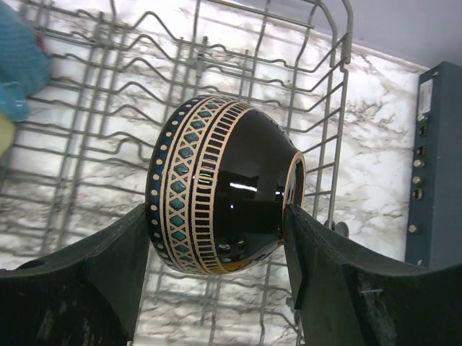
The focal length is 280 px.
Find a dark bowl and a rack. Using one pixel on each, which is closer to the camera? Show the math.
Dark bowl: at (227, 169), depth ≈ 12.3 cm
Rack: at (74, 167), depth ≈ 32.5 cm
Depths: 12.3 < 32.5
Closer: dark bowl
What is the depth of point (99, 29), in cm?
34.6
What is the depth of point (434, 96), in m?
0.397
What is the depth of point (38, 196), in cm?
31.5
